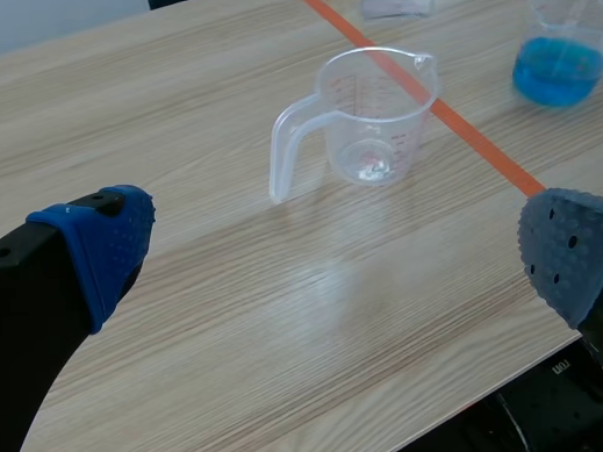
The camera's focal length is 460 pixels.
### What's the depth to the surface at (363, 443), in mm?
around 277mm

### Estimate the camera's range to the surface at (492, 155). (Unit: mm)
around 415mm

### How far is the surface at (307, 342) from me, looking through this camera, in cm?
around 31.7cm

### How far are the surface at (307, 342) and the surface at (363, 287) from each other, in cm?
around 5.9cm

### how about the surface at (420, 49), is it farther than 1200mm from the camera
nope

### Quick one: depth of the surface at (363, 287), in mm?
around 340mm

